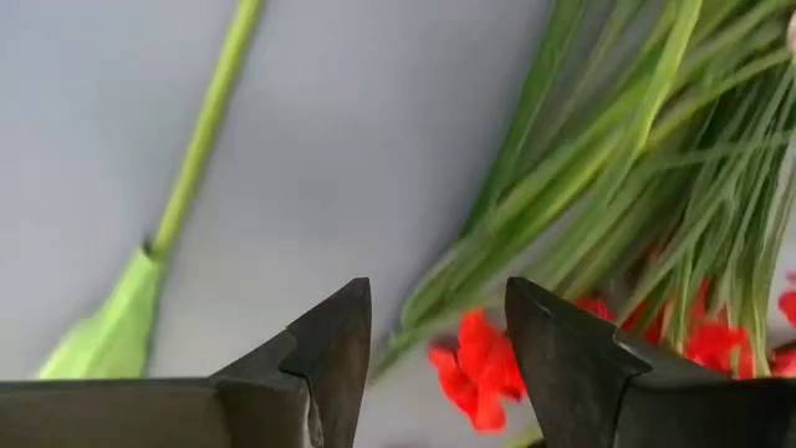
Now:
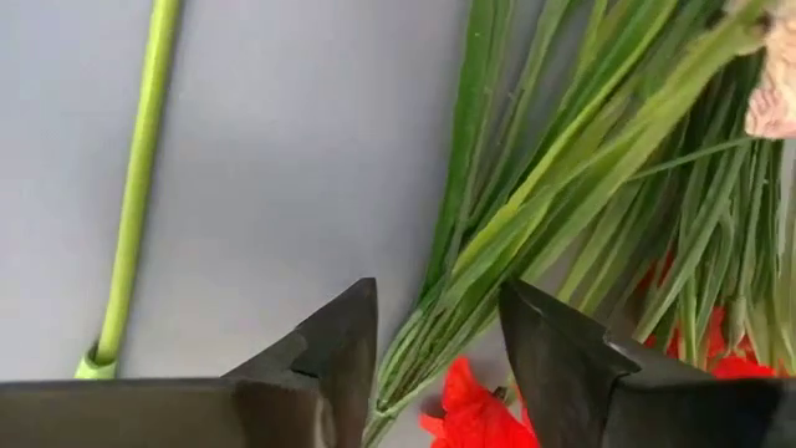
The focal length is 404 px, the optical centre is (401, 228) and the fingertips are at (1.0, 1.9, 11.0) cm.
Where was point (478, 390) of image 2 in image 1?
[488, 332]
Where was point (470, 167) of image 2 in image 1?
[524, 131]
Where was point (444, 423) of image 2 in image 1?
[455, 357]
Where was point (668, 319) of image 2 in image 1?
[662, 285]
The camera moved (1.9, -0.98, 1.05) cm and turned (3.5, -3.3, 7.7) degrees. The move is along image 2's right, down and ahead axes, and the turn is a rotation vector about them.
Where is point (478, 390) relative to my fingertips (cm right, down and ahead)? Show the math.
Match in image 1: (488, 332)
Lens distortion: small
Corrected for the turn = (488, 332) rotated by (-3.5, 3.3, -7.7) degrees = (530, 346)
Disparity in x = 530 − 478 = 52 px
Pixels from centre = 530 − 401 = 129 px
Depth = (focal length × move right − pixels from centre × move ahead) ÷ disparity = (404 × 1.9 − 129 × 1.05) ÷ 52 = (767.6 − 135.45) ÷ 52 = 632.15 ÷ 52 = 12.2 cm
Right of the camera = (x − centre x) × depth ÷ focal length = (478 − 401) × 12.2 ÷ 404 = 2.3 cm
Down from the camera = (y − centre y) × depth ÷ focal length = (390 − 228) × 12.2 ÷ 404 = 4.9 cm
Offset = (right, down, depth) − fingertips = (2.3, 4.9, 12.2) − (1.0, 1.9, 11.0) = (1.3, 3.0, 1.2) cm
Between the fingers? no
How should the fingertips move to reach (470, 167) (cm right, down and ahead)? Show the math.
Match in image 1: (524, 131)
Lens distortion: small
Corrected for the turn = (524, 131) rotated by (-3.5, 3.3, -7.7) degrees = (535, 138)
Disparity in x = 535 − 470 = 65 px
Pixels from centre = 535 − 401 = 134 px
Depth = (focal length × move right − pixels from centre × move ahead) ÷ disparity = (404 × 1.9 − 134 × 1.05) ÷ 65 = (767.6 − 140.7) ÷ 65 = 626.9 ÷ 65 = 9.6 cm
Right of the camera = (x − centre x) × depth ÷ focal length = (470 − 401) × 9.6 ÷ 404 = 1.6 cm
Down from the camera = (y − centre y) × depth ÷ focal length = (167 − 228) × 9.6 ÷ 404 = -1.4 cm
Offset = (right, down, depth) − fingertips = (1.6, -1.4, 9.6) − (1.0, 1.9, 11.0) = (0.6, -3.3, -1.4) cm
Between the fingers? no
